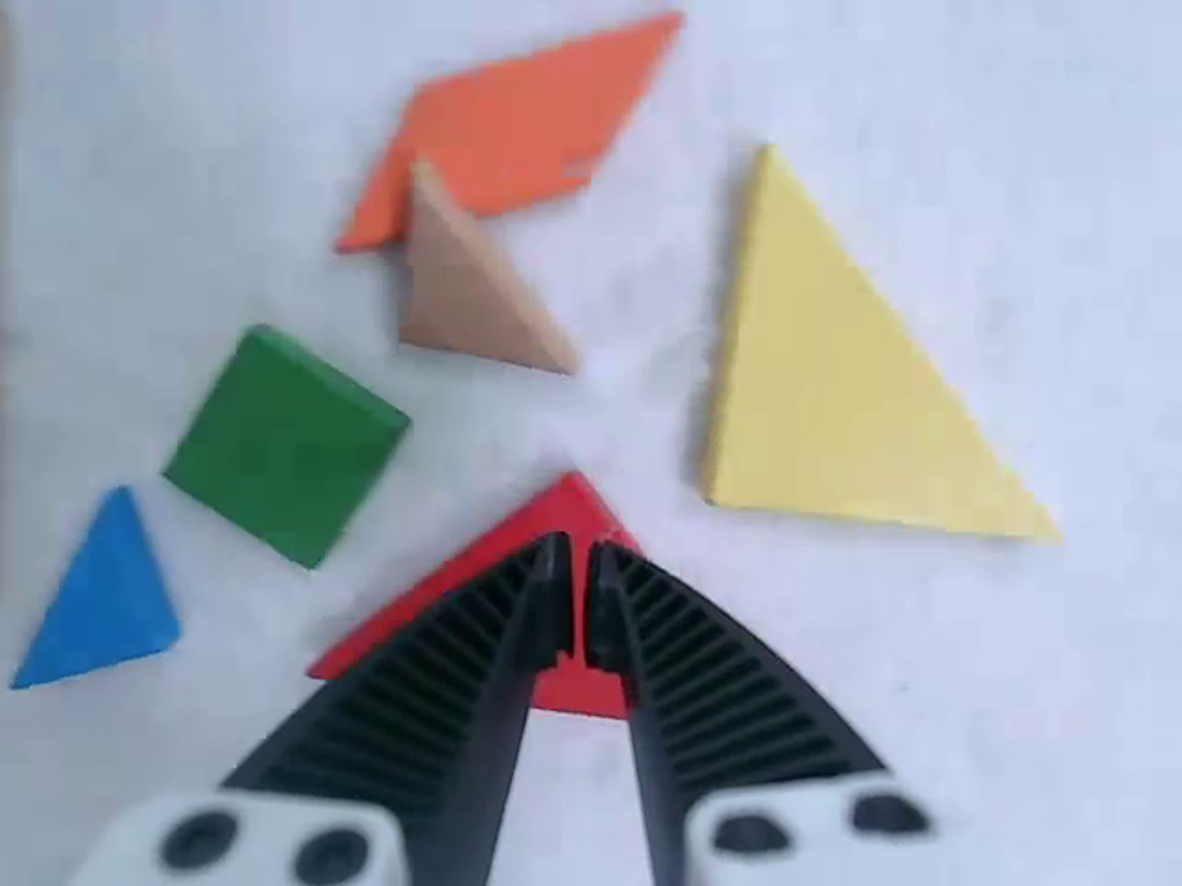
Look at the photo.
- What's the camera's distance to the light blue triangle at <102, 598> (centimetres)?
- Estimated at 16.9 centimetres.
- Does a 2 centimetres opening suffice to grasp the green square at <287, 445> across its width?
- No
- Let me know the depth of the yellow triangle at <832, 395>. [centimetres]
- It's 15.5 centimetres away.
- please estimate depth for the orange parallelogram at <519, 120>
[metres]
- I'd say 0.155 metres.
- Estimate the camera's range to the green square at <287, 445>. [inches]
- Approximately 6.2 inches.
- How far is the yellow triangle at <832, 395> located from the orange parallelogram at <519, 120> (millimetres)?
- They're about 77 millimetres apart.
